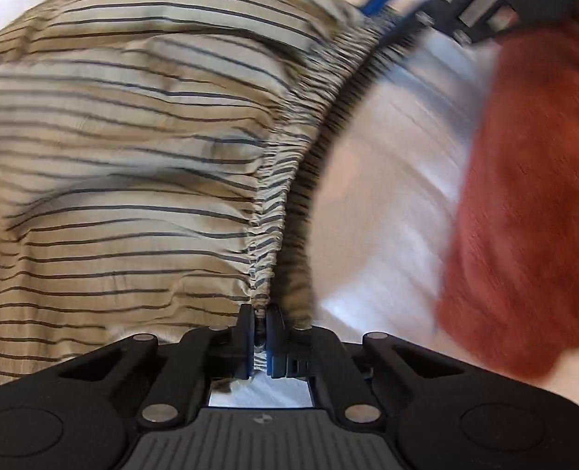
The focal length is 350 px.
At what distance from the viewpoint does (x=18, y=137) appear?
164mm

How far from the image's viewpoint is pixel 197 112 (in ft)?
0.558

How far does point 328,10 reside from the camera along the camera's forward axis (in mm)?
184

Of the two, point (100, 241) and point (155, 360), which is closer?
point (155, 360)

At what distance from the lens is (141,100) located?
17.0 cm

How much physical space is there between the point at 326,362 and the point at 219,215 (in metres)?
0.102

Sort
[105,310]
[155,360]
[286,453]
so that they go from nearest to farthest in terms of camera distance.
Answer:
[286,453]
[155,360]
[105,310]

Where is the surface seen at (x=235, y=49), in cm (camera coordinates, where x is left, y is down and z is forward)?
(2.9, -10.6, 17.4)

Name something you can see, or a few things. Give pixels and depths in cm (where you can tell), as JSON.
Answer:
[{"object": "white bed sheet", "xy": [390, 181], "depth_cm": 18.9}, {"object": "rust-red fuzzy blanket", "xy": [538, 181]}]

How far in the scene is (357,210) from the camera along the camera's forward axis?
0.187 m

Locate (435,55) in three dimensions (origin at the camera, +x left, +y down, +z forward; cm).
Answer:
(-10.4, -12.4, 20.2)

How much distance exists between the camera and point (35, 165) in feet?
0.532

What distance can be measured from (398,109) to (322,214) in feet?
0.275

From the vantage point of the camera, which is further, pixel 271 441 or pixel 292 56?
pixel 292 56

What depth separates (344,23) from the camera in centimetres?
18.4

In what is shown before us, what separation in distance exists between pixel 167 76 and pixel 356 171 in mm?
122

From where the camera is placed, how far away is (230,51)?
0.572 ft

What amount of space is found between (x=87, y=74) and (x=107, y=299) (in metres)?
0.136
